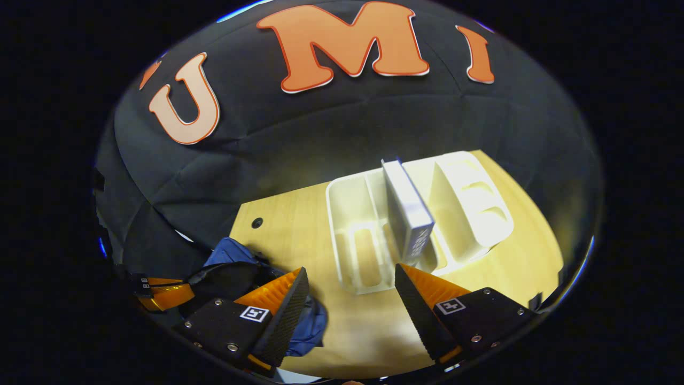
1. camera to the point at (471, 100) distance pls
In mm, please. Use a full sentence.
The point at (471, 100) appears at a camera distance of 344 millimeters.
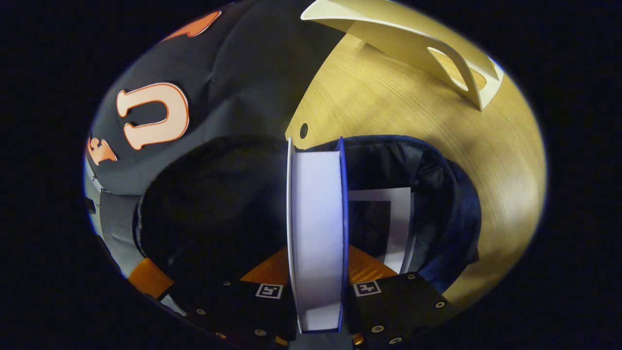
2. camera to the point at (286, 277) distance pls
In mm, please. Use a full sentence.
The point at (286, 277) appears at a camera distance of 83 millimeters.
